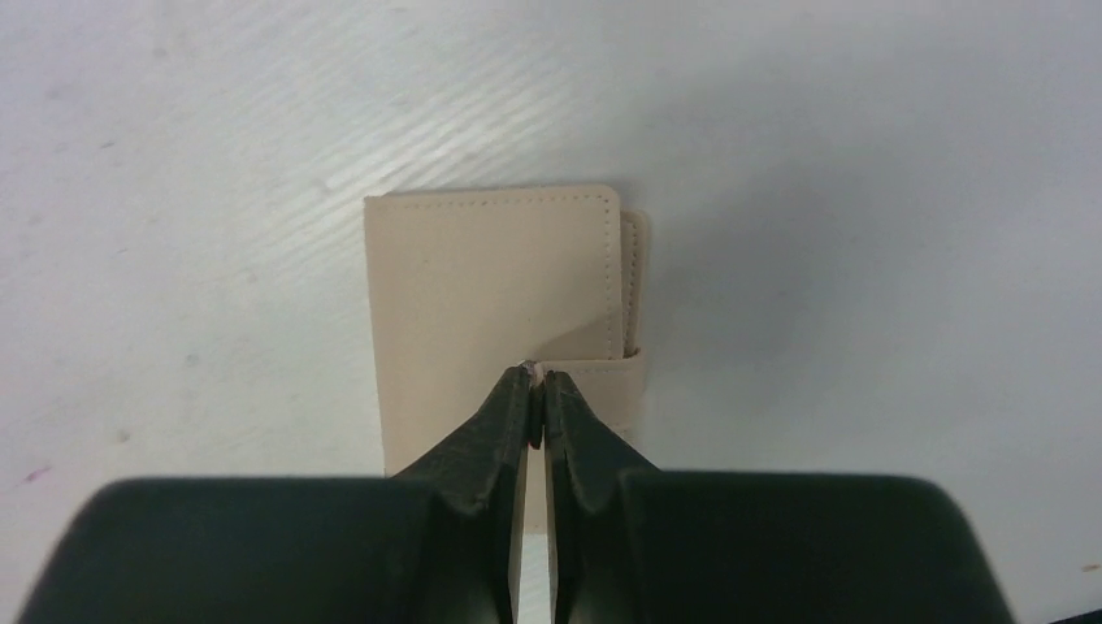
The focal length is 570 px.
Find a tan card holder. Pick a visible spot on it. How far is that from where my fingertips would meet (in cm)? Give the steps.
Where the fingertips would meet: at (535, 380), depth ≈ 14.9 cm
Tan card holder: at (507, 267), depth ≈ 16.2 cm
Ahead = object depth - fingertip depth = 16.2 - 14.9 = 1.3 cm
Right of the fingertips ≈ -0.8 cm
Down from the fingertips ≈ -3.1 cm
Total distance = √(ahead² + right² + down²) = √(1.3² + (-0.8)² + (-3.1)²) = 3.5 cm
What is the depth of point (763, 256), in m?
0.165
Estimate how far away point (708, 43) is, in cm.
15.1
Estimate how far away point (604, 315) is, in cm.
16.3
